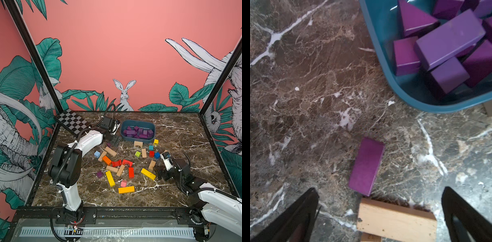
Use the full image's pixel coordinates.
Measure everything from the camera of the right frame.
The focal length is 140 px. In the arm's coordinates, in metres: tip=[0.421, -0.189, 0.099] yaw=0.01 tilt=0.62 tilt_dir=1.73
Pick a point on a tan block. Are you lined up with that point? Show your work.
Tan block: pixel (396, 219)
Spot straight below the gripper: (386, 168)
Error right in the picture ≈ 0.012 m
Error up in the picture ≈ -0.050 m
Picture right, in the arm's axes = (cos(yaw), sin(yaw)) = (cos(0.01), sin(0.01)) = (1.000, 0.010)
Picture up, in the arm's axes = (-sin(yaw), cos(yaw)) = (-0.010, 1.000)
Move = error right * picture right + error up * picture up = 0.012 * (1.000, 0.010) + (-0.050) * (-0.010, 1.000) = (0.013, -0.050) m
New position = tip + move = (0.421, -0.189) + (0.013, -0.050) = (0.434, -0.239) m
Length of the move = sqrt(0.013^2 + (-0.050)^2) = 0.052 m
Lined up (within 0.02 m)? 0.052 >= 0.02, so no
